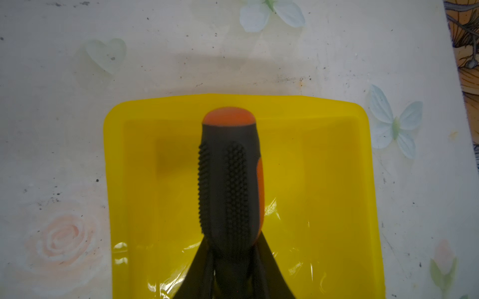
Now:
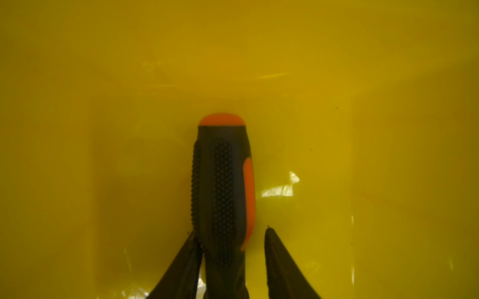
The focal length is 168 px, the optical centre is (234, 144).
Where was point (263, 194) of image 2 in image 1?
hidden
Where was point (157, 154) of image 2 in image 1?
[190, 170]
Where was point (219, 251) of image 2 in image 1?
moved
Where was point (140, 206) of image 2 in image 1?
[180, 201]
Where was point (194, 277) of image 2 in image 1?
on the gripper
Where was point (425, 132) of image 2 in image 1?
[330, 155]
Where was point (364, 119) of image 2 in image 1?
[307, 147]
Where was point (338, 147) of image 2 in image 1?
[295, 163]
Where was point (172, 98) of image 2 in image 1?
[198, 139]
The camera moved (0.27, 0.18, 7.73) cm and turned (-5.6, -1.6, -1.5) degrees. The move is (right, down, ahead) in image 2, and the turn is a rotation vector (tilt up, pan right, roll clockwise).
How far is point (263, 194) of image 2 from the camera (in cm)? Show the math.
In image 1: hidden, so can't triangulate
Estimated depth ≈ 11.0 cm
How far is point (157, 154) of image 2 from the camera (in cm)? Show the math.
In image 1: (190, 170)
Lens distortion: small
Corrected for the turn = (190, 170) rotated by (5.6, 1.6, 1.5) degrees = (195, 152)
Shift in x = 195 - 157 = 38 px
Pixels from centre = 195 - 234 = -39 px
Depth = (focal length * move right - pixels from centre * move ahead) / shift = (168 * 0.27 - (-39) * 7.73) / 38 = (45.36 - (-301.47)) / 38 = 346.83 / 38 = 9.1 cm
